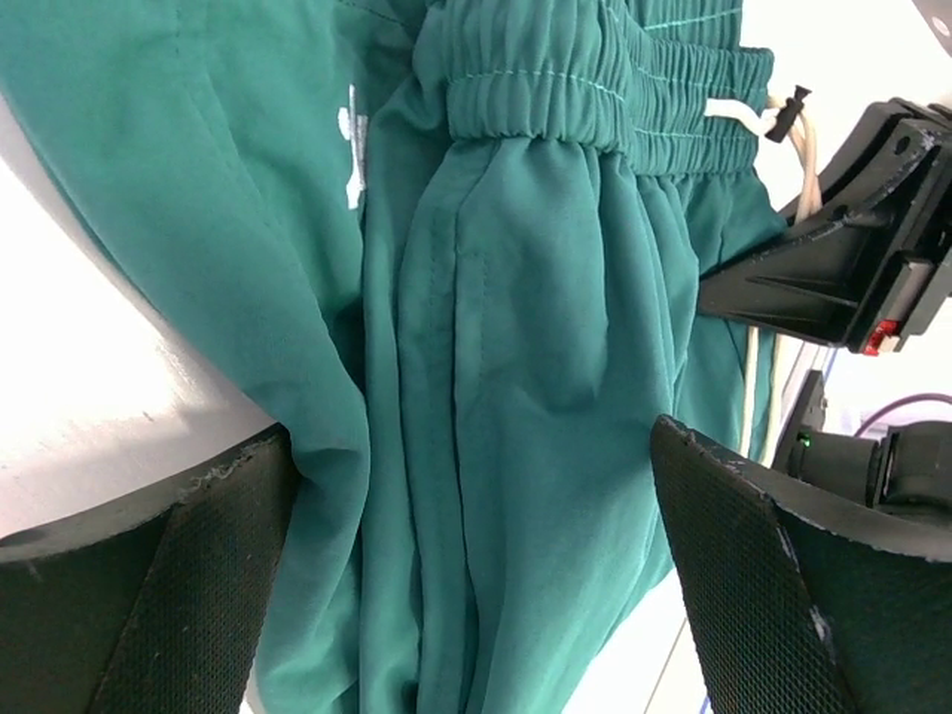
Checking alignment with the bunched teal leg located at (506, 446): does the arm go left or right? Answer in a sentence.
With respect to the fingers, the bunched teal leg located at (506, 446) is located on the right.

